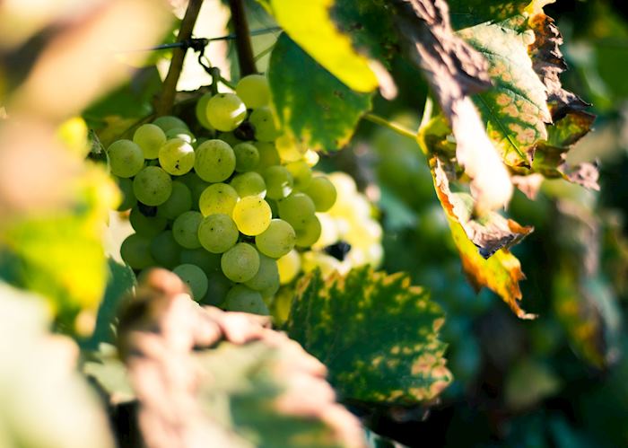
Does the green leaf seen at (372, 335) fit in 0.1 metres of space side to side? (yes/no)
yes
Planning a pinch grasp on the grape bunch seen at (220, 198): how wide is it in meters? Reply in plain English.
The span of the grape bunch seen at (220, 198) from edge to edge is 0.074 metres.
From where this photo was taken, how far away is the grape bunch seen at (220, 198) in meters? Reply in plain English.
The depth at the grape bunch seen at (220, 198) is 0.371 metres.
